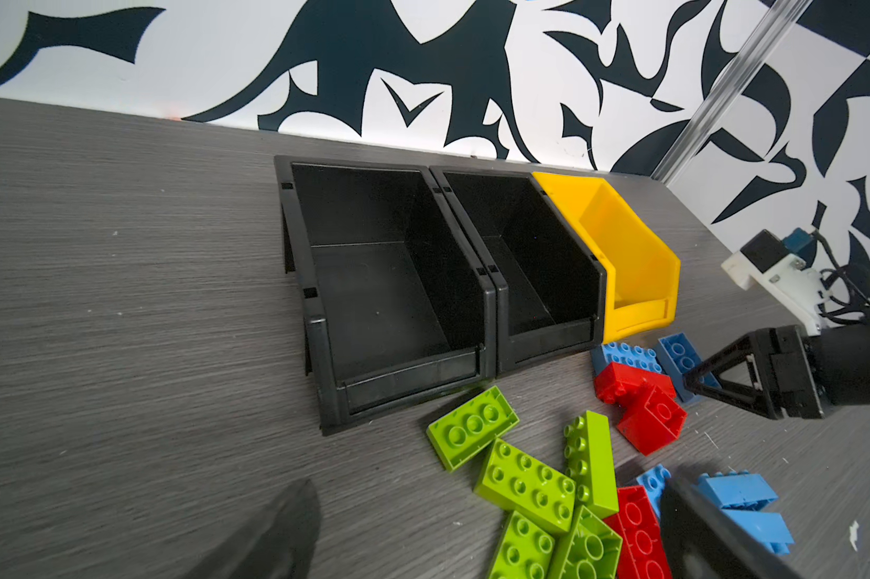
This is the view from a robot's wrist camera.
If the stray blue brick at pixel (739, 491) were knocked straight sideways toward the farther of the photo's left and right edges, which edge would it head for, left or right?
left
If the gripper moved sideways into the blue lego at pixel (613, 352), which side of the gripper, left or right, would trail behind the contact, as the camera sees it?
left
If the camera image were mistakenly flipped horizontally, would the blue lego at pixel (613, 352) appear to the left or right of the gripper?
left
